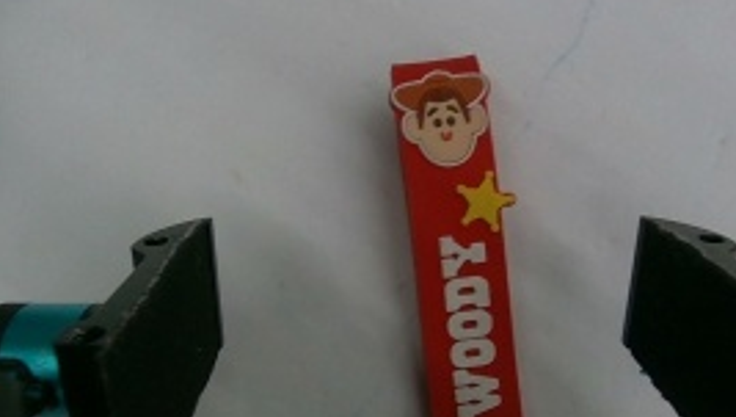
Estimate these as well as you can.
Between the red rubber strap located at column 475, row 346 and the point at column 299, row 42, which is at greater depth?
point at column 299, row 42

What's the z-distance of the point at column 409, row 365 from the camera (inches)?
4.4

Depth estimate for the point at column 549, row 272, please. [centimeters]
11.7

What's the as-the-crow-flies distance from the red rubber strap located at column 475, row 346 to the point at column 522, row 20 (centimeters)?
7.0

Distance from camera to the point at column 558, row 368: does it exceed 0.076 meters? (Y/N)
Y.

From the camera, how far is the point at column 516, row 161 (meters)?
0.122

